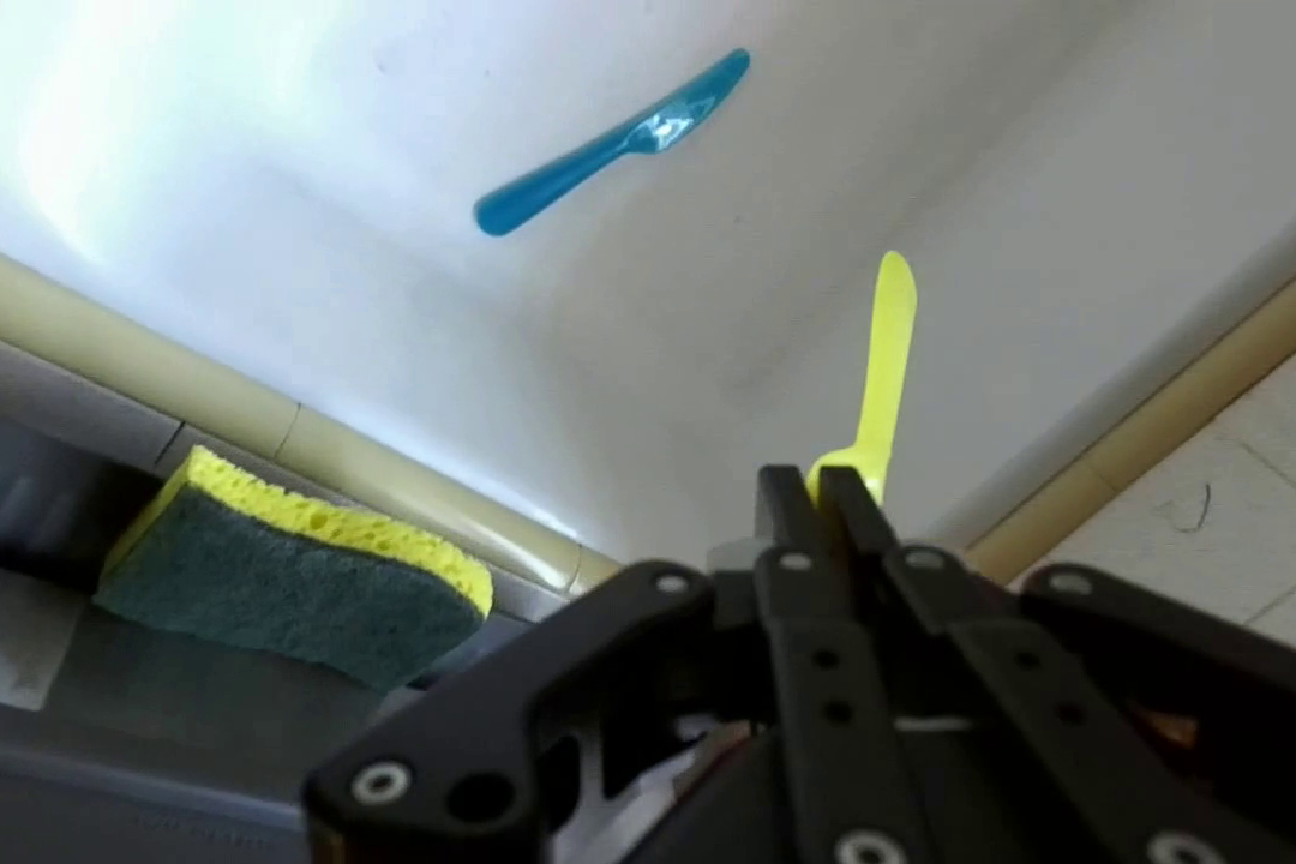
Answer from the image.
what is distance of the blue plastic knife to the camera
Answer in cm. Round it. Roughly 49cm from the viewpoint.
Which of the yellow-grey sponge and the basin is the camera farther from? The basin is deeper.
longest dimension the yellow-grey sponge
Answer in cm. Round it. 12cm.
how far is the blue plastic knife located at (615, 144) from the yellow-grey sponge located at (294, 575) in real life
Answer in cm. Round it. Close to 30cm.
